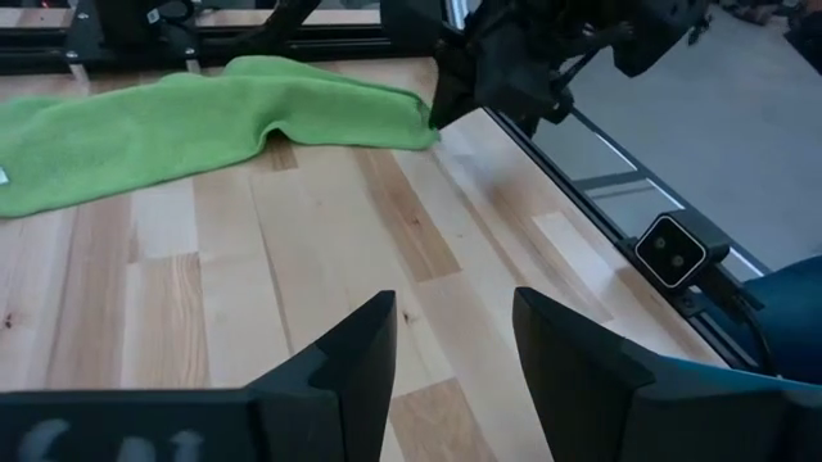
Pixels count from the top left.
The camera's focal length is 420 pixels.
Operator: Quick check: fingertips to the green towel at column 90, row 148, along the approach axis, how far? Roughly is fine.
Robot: 24 cm
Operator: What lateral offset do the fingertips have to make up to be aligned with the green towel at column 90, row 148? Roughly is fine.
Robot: left: 28 cm
